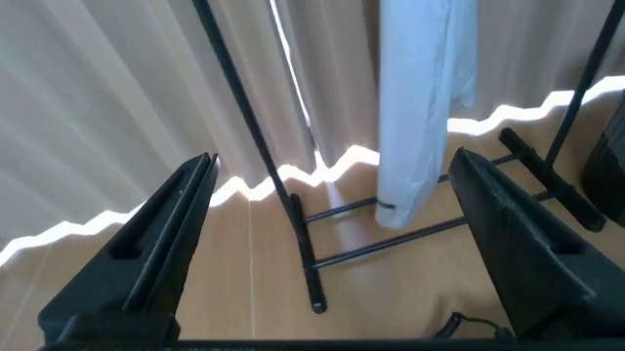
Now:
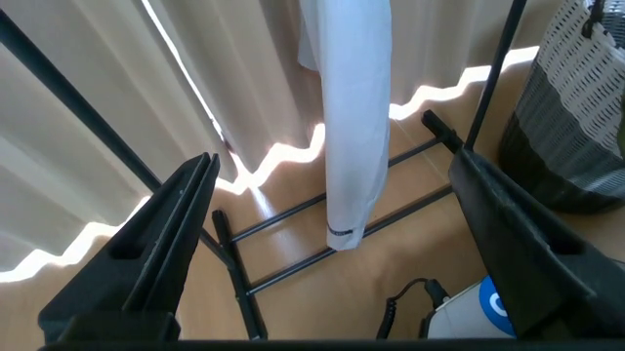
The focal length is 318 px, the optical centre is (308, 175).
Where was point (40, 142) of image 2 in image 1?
[174, 114]
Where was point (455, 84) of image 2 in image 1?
[539, 105]
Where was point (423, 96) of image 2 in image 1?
[503, 114]
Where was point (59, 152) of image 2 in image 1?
[184, 124]
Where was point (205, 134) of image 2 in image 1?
[296, 125]
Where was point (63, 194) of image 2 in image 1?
[178, 161]
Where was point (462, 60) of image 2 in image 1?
[548, 82]
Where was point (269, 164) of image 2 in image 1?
[345, 162]
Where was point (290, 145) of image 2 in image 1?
[367, 148]
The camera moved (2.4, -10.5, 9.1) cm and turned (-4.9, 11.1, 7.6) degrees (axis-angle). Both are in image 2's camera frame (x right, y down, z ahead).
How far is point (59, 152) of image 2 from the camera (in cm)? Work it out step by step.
Same point in image 1: (184, 124)
Lens distortion: small
With the camera's turn undone = (184, 124) rotated by (4.9, -11.1, -7.6) degrees = (95, 112)
Disparity in y = 112 − 152 = -40 px
Pixels from centre = 112 − 175 = -63 px
Depth = (focal length × move down − pixels from centre × move ahead) / disparity = (318 × (-10.5) − (-63) × 9.1) / (-40) = (-3339 − (-573.3)) / (-40) = -2765.7 / (-40) = 69.1 cm
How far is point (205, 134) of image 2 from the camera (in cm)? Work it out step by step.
Same point in image 1: (296, 125)
Lens distortion: small
With the camera's turn undone = (296, 125) rotated by (4.9, -11.1, -7.6) degrees = (224, 101)
Disparity in y = 101 − 134 = -33 px
Pixels from centre = 101 − 175 = -74 px
Depth = (focal length × move down − pixels from centre × move ahead) / disparity = (318 × (-10.5) − (-74) × 9.1) / (-33) = (-3339 − (-673.4)) / (-33) = -2665.6 / (-33) = 80.8 cm
